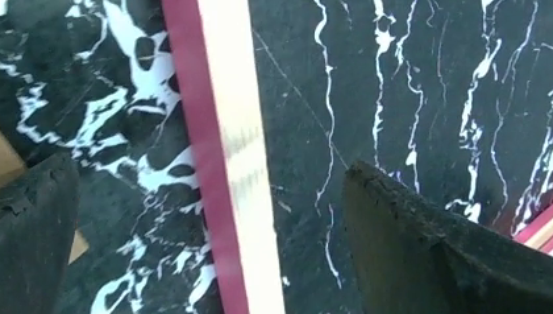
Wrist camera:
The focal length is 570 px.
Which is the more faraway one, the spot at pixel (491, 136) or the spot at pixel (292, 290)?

spot at pixel (491, 136)

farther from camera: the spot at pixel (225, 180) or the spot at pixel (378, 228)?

spot at pixel (225, 180)

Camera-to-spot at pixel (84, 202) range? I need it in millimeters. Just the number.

159

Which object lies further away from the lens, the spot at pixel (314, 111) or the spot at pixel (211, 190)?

spot at pixel (314, 111)

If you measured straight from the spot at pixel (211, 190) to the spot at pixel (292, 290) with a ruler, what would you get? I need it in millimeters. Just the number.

87

